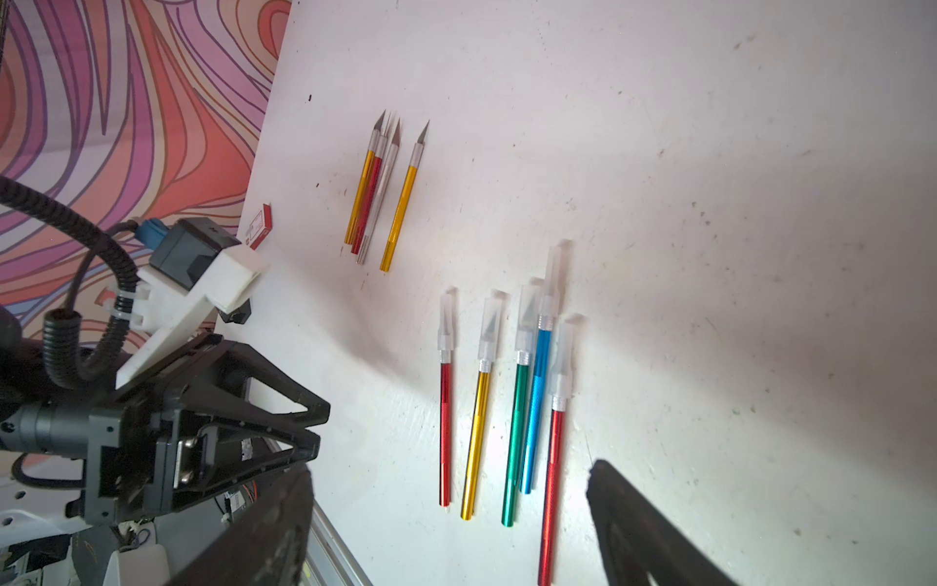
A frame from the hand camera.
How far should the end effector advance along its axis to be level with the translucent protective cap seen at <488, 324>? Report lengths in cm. The translucent protective cap seen at <488, 324>: 13.3 centimeters.
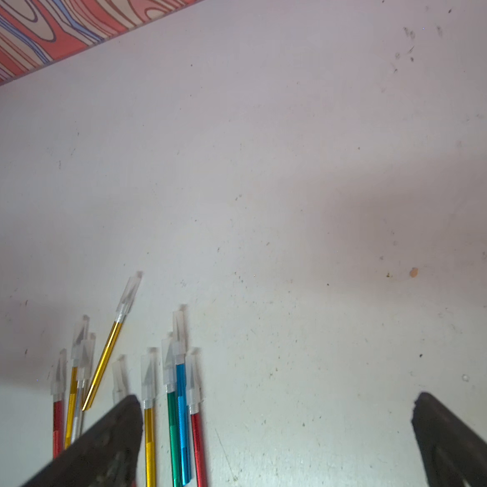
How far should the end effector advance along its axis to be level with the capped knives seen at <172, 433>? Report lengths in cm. The capped knives seen at <172, 433>: 10.0 centimeters.
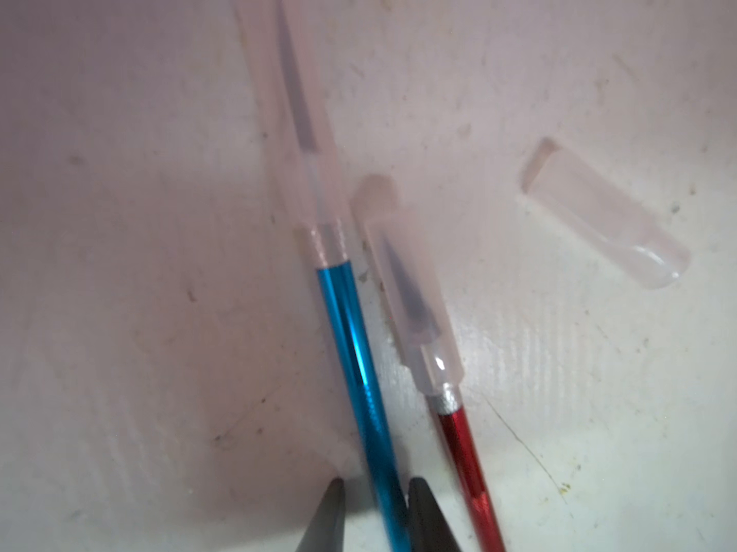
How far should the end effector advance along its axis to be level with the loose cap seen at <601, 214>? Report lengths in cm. The loose cap seen at <601, 214>: 2.5 centimeters.
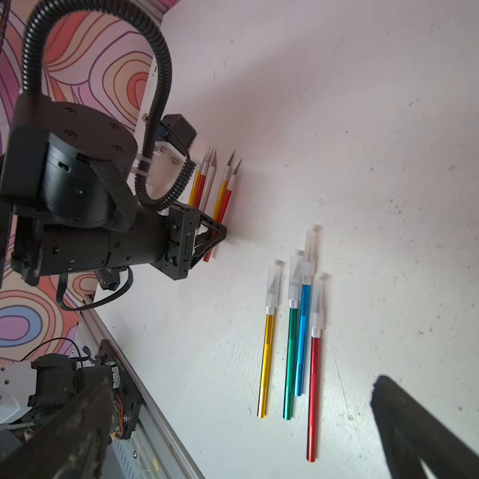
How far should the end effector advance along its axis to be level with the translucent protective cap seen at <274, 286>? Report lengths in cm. The translucent protective cap seen at <274, 286>: 17.3 centimeters.
